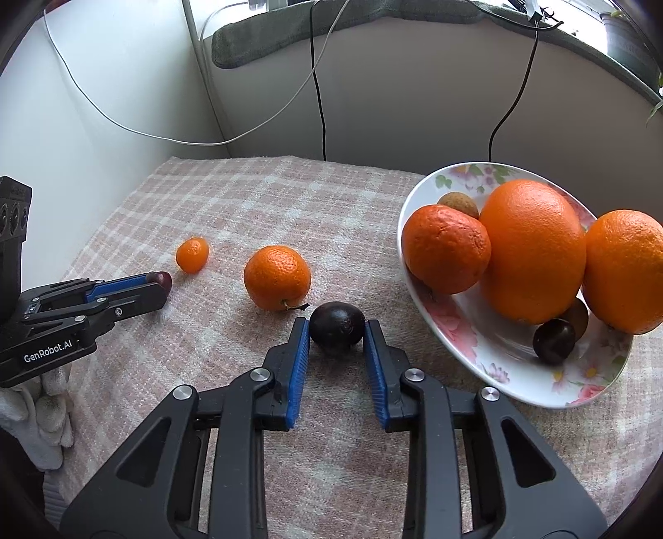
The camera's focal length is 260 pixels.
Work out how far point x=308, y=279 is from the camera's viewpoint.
Approximately 13.6 centimetres.

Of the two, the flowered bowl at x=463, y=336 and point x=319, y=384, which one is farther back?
It would be point x=319, y=384.

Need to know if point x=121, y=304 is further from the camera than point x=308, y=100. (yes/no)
no

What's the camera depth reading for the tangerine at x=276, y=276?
The camera is 12.6 centimetres from the tangerine at x=276, y=276.

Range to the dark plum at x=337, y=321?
Close to 11.6 centimetres.

